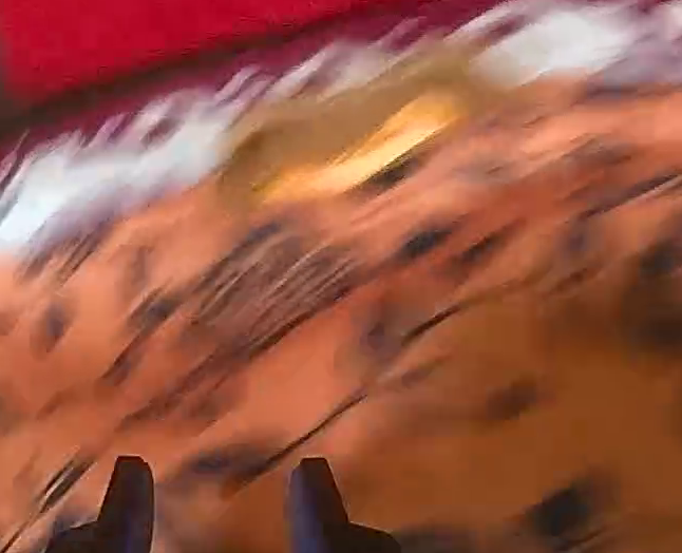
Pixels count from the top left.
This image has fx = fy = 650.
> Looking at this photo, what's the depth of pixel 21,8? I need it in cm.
43.3
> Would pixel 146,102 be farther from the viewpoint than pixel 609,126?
yes
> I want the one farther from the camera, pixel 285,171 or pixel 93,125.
pixel 93,125
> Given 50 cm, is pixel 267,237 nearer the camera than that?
yes
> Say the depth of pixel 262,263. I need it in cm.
24.2
